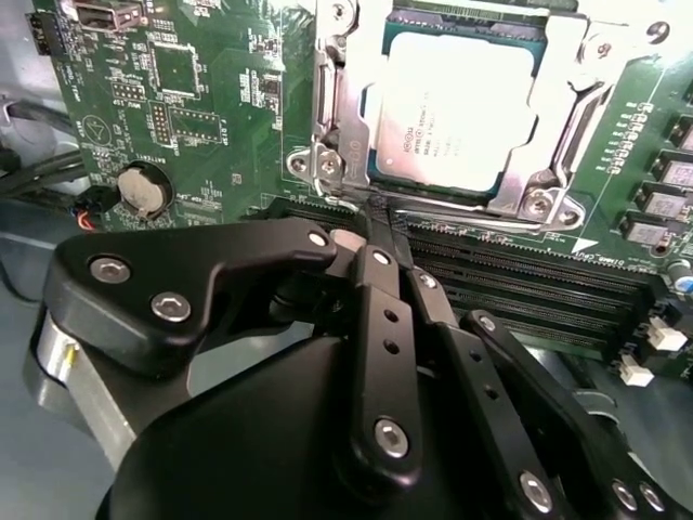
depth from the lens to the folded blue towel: I'd need a view that shows the folded blue towel, and this one doesn't.
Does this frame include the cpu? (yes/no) Yes
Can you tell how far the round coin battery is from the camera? Roughly 17.3 cm
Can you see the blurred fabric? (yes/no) No
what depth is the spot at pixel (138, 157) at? Roughly 17.2 cm
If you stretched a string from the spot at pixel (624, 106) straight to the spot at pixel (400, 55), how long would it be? Roughly 6.4 cm
